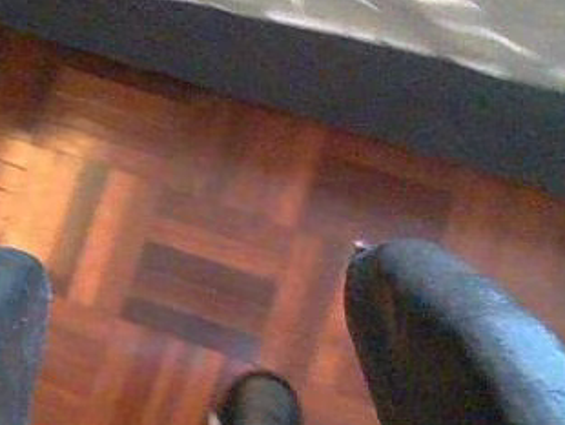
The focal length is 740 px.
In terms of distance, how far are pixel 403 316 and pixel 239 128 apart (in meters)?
0.62

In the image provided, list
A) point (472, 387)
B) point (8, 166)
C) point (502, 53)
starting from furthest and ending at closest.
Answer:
1. point (8, 166)
2. point (502, 53)
3. point (472, 387)

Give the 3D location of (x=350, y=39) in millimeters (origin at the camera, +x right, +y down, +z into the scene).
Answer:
(43, -114, 499)

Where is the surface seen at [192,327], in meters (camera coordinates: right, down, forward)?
(-0.087, 0.108, 0.680)

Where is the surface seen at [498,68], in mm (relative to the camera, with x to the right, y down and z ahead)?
(122, -83, 446)

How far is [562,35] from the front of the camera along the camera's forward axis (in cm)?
40.0

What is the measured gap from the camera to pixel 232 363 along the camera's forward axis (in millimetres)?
681

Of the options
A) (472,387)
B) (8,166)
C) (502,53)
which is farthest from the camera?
(8,166)

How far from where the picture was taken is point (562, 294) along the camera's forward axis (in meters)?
0.71

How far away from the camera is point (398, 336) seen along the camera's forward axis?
0.09 m

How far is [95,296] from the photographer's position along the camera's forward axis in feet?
2.21

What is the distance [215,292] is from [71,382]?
0.16 meters

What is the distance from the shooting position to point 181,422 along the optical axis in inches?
26.44

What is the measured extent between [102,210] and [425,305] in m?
0.63

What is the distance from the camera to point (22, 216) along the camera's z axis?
67.2 cm

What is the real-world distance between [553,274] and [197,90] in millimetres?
371

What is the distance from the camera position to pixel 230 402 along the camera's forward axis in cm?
66.1

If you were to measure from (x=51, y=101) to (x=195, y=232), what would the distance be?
0.19 meters

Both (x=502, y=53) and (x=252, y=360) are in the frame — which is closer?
(x=502, y=53)

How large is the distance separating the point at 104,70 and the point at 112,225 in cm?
14.9

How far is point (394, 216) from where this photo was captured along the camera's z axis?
70.6 centimetres

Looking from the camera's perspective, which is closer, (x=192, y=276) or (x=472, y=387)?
(x=472, y=387)

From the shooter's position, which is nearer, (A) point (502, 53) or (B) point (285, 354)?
(A) point (502, 53)
